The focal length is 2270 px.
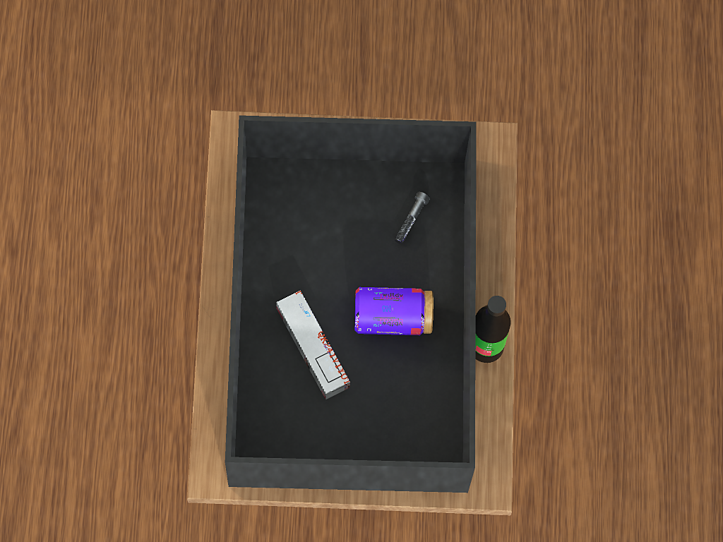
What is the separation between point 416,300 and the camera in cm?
381.6

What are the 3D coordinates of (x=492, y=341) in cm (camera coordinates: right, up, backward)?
(21.6, -11.7, -375.3)

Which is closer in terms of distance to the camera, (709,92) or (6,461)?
(6,461)

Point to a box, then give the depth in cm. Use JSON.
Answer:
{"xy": [313, 344], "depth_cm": 382.9}

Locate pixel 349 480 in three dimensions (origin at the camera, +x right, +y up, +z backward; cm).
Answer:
(-1.9, -34.4, -372.7)

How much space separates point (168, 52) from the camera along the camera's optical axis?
188.12 inches

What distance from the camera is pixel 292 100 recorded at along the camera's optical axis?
4.749 metres

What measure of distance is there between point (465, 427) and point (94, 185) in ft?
4.088

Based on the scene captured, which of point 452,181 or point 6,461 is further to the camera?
point 6,461

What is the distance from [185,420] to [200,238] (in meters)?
0.386

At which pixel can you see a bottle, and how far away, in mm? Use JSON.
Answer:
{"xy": [491, 330], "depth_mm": 3720}

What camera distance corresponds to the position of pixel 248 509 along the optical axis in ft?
14.652

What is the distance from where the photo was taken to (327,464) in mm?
3630

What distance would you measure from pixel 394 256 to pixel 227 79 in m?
0.979

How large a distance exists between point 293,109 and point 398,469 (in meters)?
1.290

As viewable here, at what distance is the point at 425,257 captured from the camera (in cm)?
392.4

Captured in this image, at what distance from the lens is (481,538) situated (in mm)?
4457

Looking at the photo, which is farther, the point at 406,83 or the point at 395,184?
the point at 406,83

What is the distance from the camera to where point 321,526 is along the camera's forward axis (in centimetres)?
445.8
